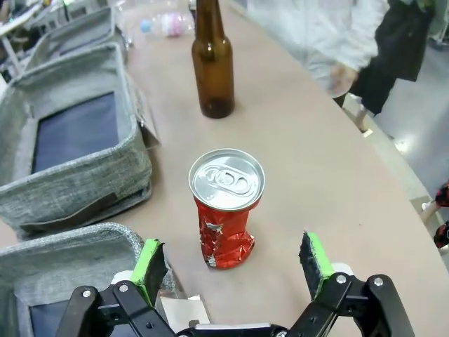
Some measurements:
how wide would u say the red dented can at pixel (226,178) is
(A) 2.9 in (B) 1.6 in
(B) 1.6 in
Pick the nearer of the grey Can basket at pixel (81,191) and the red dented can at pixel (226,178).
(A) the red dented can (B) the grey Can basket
(A) the red dented can
